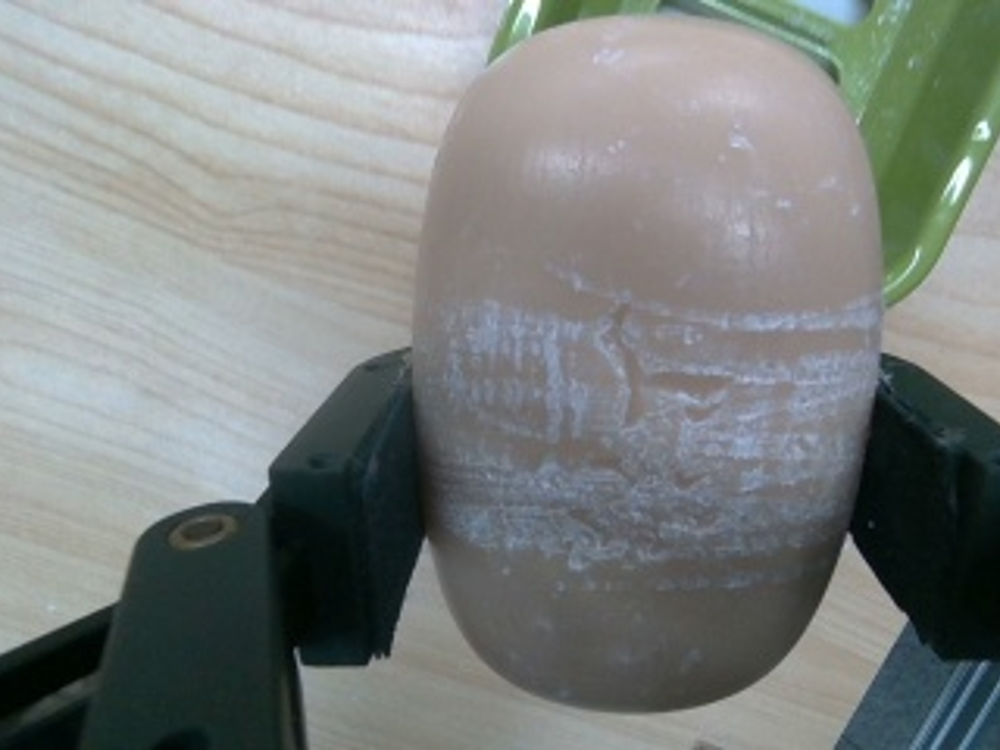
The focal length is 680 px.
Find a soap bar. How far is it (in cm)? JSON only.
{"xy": [651, 304], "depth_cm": 6.7}
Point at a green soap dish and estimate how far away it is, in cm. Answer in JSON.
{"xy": [932, 60], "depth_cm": 13.3}
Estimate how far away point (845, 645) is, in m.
0.193
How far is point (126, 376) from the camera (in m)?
0.168
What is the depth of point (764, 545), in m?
0.077
